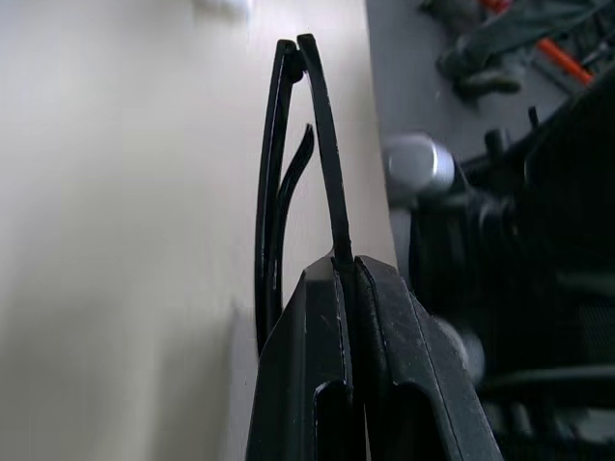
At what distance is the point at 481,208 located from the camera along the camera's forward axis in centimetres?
41.3

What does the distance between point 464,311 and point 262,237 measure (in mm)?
373

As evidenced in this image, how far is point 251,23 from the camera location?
29.0 centimetres

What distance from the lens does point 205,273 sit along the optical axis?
0.696 feet

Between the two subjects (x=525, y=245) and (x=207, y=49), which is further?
(x=525, y=245)

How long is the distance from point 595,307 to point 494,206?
0.14 meters

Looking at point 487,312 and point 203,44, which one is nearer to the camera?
point 203,44

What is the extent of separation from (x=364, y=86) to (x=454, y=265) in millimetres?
222

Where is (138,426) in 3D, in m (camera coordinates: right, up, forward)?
(-0.080, -0.093, 0.177)

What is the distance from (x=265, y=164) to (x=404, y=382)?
0.07 meters

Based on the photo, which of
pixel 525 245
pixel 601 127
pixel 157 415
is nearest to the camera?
pixel 157 415

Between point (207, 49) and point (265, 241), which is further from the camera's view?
point (207, 49)

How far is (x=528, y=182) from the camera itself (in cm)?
32.9

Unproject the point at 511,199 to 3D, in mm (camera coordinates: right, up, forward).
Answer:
(202, 31, 374)

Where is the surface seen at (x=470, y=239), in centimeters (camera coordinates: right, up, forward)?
(17.7, -1.0, 40.9)

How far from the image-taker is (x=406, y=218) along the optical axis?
1.674ft

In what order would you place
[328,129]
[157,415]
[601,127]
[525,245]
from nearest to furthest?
[328,129]
[157,415]
[601,127]
[525,245]

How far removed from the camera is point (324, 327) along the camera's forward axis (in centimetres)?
6.5

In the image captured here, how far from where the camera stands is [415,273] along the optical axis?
18.44 inches

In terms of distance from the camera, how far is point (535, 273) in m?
0.34

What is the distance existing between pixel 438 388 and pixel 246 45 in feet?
0.93

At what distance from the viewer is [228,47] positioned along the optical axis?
27.4cm

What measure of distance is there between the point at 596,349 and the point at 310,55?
34.3 cm
